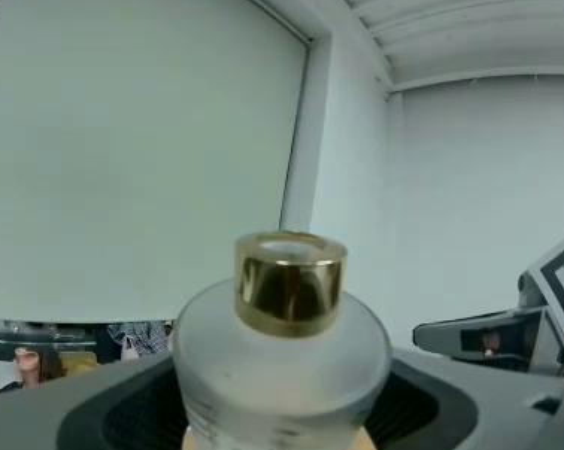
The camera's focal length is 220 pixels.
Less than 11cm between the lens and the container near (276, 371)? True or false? True
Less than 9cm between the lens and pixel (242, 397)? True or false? True
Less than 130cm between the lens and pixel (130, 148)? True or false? True
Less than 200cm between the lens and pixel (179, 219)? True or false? True
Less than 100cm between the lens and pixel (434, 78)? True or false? False
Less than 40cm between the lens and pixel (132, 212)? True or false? False
